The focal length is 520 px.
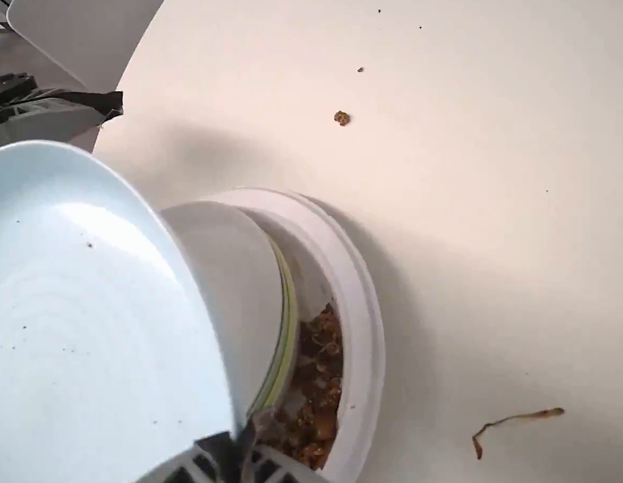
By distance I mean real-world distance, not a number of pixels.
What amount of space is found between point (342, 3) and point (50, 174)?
320mm

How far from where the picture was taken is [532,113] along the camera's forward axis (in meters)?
0.285

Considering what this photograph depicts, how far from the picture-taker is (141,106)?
1.686 feet

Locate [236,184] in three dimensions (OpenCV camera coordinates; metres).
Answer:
(-0.053, -0.044, 0.381)

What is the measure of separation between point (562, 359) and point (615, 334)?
0.024m

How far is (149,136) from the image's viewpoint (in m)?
0.479

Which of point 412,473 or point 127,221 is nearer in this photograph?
point 127,221

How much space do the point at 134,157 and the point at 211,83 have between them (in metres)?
0.098

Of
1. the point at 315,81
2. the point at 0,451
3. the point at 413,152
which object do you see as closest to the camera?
the point at 0,451

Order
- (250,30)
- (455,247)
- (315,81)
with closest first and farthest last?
(455,247) → (315,81) → (250,30)

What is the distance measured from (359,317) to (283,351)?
41mm

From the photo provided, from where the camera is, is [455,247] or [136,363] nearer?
[136,363]

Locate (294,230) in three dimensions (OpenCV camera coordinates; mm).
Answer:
(-8, -8, 307)

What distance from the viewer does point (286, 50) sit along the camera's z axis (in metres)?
0.425

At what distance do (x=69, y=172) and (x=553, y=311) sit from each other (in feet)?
0.674

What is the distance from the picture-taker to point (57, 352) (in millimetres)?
160

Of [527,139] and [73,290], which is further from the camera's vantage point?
[527,139]

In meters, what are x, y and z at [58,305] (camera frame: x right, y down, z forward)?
(-0.083, 0.020, 0.161)

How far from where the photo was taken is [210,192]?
0.393 metres

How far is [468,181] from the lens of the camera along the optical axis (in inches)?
11.26

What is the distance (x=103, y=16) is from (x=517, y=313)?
0.987 metres

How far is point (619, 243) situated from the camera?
9.15 inches

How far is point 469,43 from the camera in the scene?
33.0 cm
